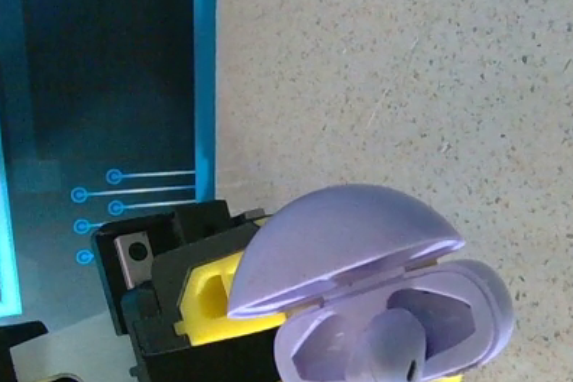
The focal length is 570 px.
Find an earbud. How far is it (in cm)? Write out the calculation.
Pixel: (385, 366)
Edge pixels: (358, 342), (423, 367)
Size in the image = √((423 - 358)² + (367 - 342)²) = 70 px
Physical size ≈ 1.2 cm
Depth = focal length × physical size / size in the image = 570 × 1.2 / 70 = 9.8 cm
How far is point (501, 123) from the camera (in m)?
0.306
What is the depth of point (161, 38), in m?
0.634
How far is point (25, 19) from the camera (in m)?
0.557
